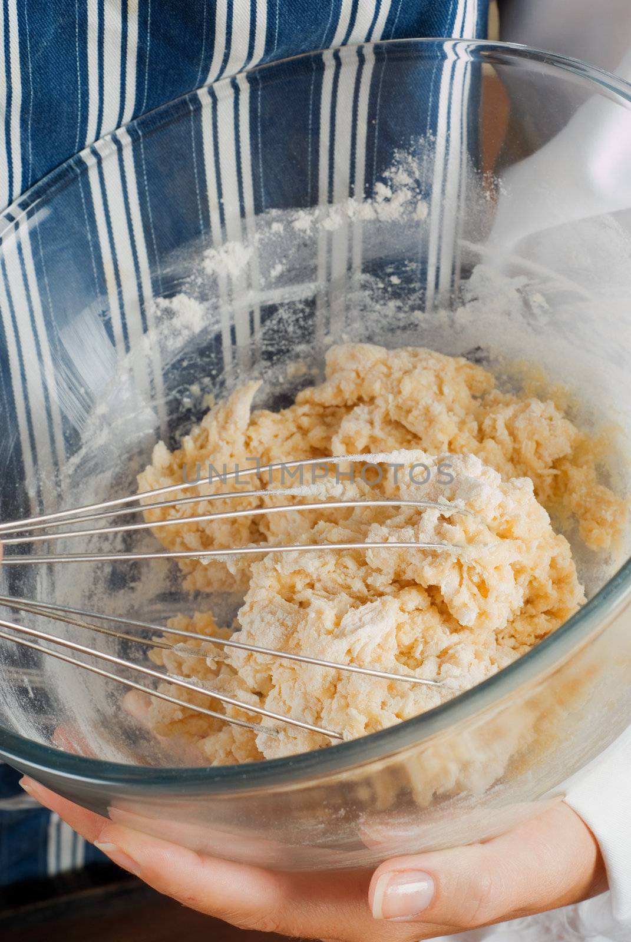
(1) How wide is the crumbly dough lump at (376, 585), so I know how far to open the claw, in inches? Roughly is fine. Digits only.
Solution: 6
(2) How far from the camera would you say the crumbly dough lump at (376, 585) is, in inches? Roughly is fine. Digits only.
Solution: 13
